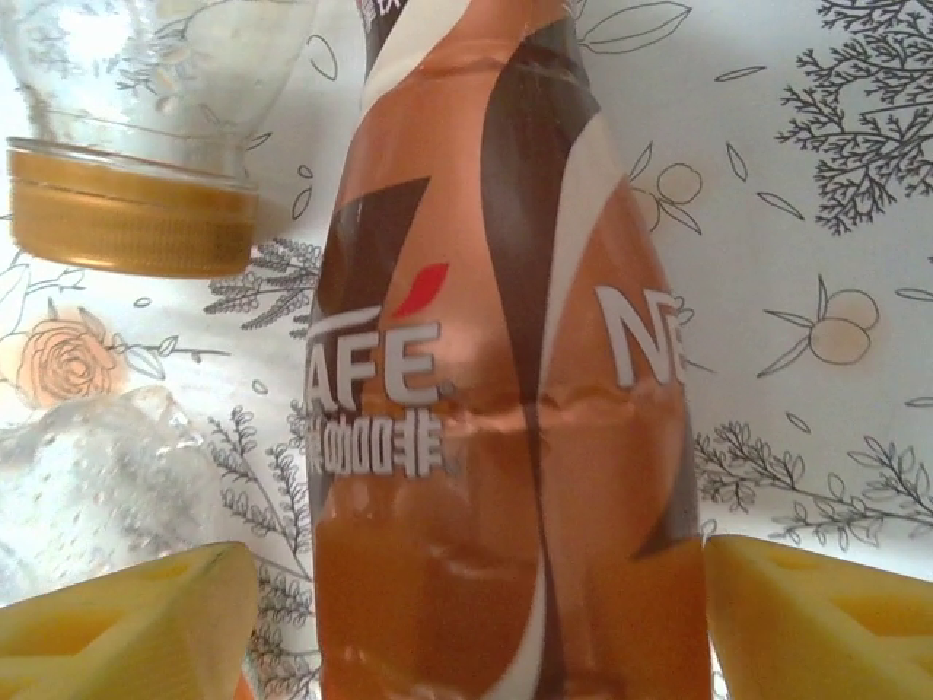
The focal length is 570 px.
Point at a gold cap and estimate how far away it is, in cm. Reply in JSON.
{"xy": [89, 215], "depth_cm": 9.2}
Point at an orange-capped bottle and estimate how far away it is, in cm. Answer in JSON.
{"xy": [500, 445], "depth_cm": 6.7}
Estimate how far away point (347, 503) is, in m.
0.073
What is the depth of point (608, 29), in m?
0.113
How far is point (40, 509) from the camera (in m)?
0.146
